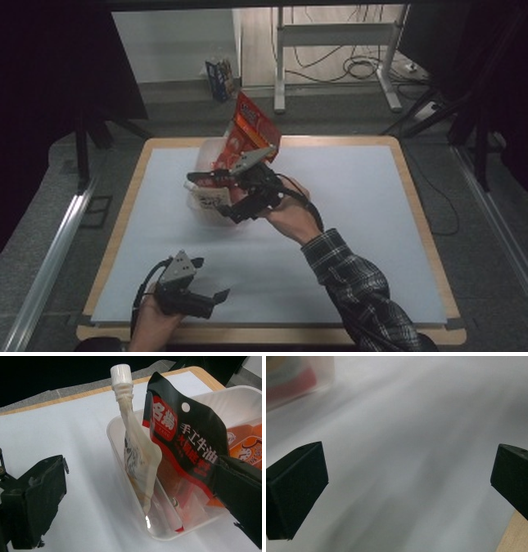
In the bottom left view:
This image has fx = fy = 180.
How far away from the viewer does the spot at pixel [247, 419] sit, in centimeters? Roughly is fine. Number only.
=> 28
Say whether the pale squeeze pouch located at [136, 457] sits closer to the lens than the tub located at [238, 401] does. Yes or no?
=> Yes
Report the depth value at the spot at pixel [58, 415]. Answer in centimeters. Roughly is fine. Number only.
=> 34
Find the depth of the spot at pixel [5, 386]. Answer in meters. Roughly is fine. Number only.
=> 1.03
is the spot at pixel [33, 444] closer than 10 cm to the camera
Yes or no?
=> No
